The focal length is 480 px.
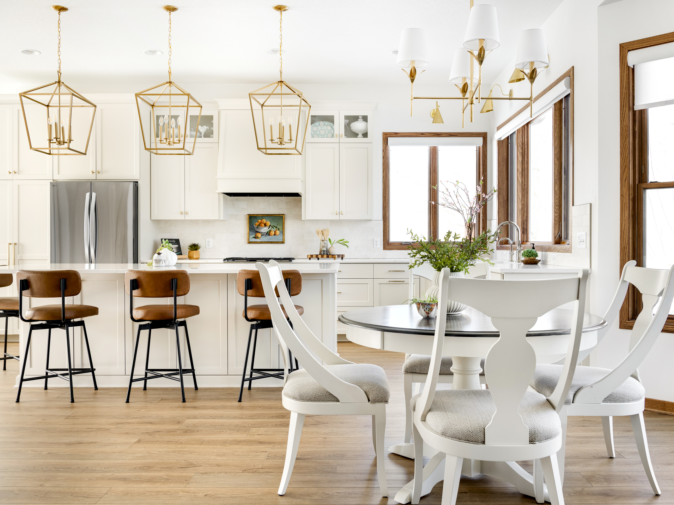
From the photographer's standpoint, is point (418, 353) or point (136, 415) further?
point (136, 415)

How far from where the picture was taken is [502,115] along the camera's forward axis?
514 cm

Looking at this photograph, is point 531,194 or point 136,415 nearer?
point 136,415

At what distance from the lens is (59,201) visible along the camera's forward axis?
16.9ft

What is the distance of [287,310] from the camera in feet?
6.80

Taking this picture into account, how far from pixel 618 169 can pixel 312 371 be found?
8.04 ft

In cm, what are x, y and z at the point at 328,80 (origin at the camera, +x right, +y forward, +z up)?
(-9, 551, 196)

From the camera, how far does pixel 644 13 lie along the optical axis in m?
2.92

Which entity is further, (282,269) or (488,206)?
(488,206)

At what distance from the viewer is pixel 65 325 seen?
324 cm

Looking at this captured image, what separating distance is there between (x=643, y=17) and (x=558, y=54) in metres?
0.78

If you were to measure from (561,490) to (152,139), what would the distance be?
5252 millimetres

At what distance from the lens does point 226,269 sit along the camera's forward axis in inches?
139

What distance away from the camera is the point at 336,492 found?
1934 millimetres

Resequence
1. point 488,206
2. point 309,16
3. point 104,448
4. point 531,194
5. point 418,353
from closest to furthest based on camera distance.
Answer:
point 418,353, point 104,448, point 309,16, point 531,194, point 488,206

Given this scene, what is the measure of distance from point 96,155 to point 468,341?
5005mm

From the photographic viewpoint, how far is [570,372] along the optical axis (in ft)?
4.86

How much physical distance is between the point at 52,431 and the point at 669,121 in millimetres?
3996

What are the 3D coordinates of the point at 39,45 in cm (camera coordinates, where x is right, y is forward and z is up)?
(-272, 450, 190)

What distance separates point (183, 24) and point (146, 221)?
87.8 inches

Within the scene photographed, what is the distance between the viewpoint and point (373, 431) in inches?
87.0

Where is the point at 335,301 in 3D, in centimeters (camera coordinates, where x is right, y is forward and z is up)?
(-1, 357, -36)

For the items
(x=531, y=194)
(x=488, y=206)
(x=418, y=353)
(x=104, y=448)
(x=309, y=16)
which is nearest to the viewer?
(x=418, y=353)
